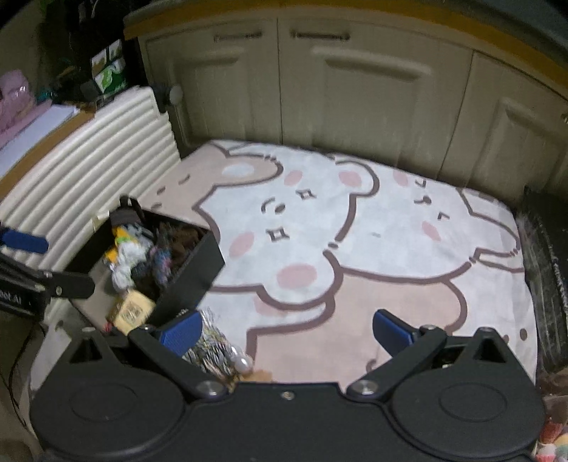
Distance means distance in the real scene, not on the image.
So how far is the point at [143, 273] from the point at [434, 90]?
526 millimeters

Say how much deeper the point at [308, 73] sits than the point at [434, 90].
66 millimeters

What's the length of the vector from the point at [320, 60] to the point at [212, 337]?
475 millimeters

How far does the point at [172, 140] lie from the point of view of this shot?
514 millimeters

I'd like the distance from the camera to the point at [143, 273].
268 millimeters

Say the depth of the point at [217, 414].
48 millimeters

